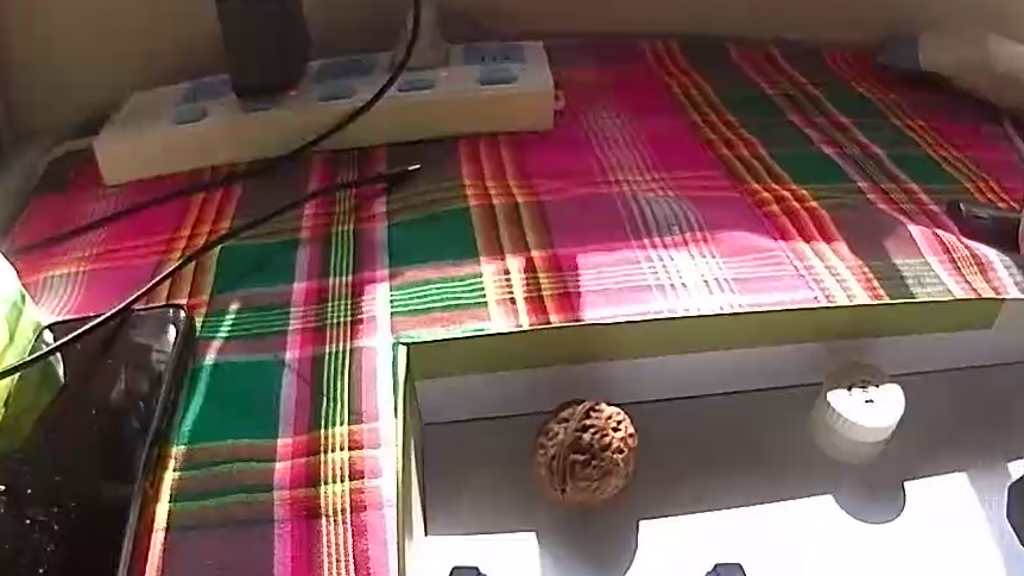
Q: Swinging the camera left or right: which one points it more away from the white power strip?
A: Right
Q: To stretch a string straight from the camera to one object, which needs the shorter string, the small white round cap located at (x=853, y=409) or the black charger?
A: The small white round cap
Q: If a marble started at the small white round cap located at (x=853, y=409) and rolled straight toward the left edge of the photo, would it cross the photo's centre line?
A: Yes
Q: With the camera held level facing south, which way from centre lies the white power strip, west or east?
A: East
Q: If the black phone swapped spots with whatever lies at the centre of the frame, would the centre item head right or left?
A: Left
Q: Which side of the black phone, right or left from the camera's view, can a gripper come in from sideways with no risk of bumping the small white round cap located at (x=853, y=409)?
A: Left
